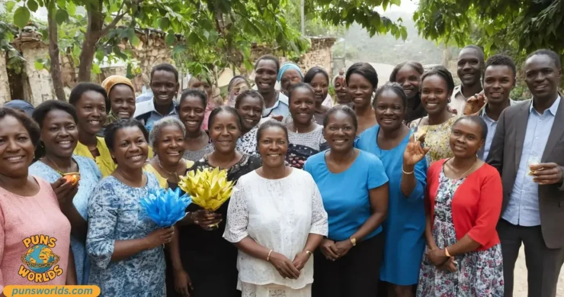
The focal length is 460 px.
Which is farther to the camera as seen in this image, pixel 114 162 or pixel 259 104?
pixel 259 104

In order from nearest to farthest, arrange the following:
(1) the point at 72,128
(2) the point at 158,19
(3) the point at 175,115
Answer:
(1) the point at 72,128 → (2) the point at 158,19 → (3) the point at 175,115

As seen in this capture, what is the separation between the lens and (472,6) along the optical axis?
5.89 meters

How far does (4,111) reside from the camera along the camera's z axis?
2.36 m

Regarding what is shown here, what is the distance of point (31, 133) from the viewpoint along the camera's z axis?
2477 mm

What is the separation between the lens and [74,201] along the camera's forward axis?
9.22ft

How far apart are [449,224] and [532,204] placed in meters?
0.66

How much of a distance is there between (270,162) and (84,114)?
1.47m

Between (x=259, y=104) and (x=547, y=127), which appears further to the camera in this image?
(x=259, y=104)

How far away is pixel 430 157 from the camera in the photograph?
367 centimetres

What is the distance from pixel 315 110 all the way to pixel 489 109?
1.81 meters

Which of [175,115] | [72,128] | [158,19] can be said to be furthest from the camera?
[175,115]

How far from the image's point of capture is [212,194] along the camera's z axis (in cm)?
287

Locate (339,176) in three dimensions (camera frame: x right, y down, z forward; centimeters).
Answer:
(41, 20, 325)

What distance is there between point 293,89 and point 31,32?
6.11m

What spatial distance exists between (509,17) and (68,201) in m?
5.01

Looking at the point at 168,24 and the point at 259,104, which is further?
the point at 259,104

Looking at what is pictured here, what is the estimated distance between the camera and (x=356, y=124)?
132 inches

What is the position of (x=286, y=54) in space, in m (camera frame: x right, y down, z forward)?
(0.05, -0.98, 4.75)

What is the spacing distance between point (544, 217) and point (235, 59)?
3.02 meters

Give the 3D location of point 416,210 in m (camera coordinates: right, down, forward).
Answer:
(1.00, 0.46, 3.39)

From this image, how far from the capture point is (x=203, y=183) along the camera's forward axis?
9.34 feet

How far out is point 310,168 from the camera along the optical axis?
3.36 meters
